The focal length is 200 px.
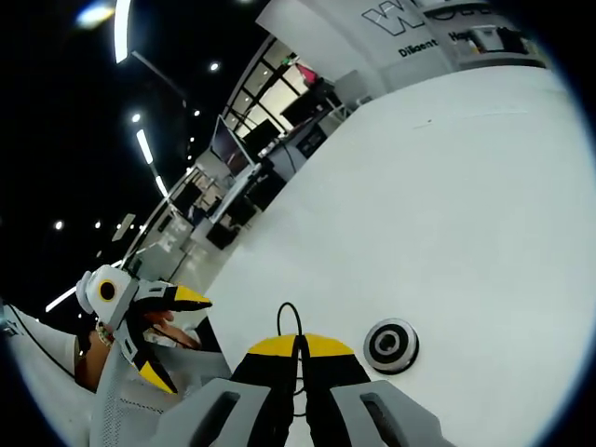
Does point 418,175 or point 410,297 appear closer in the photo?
point 410,297

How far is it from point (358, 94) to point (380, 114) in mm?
1621

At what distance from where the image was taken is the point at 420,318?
12.8 centimetres

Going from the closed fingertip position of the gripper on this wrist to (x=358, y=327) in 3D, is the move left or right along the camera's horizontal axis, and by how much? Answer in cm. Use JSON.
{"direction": "right", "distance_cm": 5.0}

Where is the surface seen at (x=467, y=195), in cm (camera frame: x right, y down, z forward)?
(18.7, -4.8, 15.8)

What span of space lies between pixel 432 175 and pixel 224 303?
449 millimetres

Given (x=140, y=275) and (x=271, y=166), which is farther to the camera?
(x=140, y=275)

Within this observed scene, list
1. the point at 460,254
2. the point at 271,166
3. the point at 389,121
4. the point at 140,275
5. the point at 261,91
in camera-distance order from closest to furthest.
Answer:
1. the point at 460,254
2. the point at 389,121
3. the point at 271,166
4. the point at 261,91
5. the point at 140,275

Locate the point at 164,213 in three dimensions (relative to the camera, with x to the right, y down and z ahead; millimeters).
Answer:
(-3590, -639, 4278)

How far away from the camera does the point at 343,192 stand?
36.0 centimetres

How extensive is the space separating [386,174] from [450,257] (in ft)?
0.663

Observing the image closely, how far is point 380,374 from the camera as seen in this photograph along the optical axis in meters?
0.118

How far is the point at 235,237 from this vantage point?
3591mm

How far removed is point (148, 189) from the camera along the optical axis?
3689 mm

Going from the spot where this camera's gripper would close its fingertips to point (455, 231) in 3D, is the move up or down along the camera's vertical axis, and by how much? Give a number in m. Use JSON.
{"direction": "up", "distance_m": 0.068}

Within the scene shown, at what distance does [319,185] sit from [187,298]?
0.375 metres

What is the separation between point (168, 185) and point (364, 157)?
5429 mm

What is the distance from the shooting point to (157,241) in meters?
4.206

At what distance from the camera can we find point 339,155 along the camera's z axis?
521 millimetres

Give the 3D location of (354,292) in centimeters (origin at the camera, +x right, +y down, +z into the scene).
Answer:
(5.7, 5.8, 19.6)

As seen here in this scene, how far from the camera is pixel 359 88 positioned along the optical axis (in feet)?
5.239

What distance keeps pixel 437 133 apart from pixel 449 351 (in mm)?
357

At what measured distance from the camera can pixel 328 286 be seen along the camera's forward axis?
22.8 centimetres

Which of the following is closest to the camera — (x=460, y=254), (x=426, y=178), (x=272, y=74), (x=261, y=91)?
(x=460, y=254)

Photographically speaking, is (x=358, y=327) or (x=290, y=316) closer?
(x=358, y=327)

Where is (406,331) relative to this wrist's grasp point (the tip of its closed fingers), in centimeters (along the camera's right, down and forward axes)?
(7.2, 0.5, -1.1)

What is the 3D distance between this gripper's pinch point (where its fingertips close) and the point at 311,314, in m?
0.094
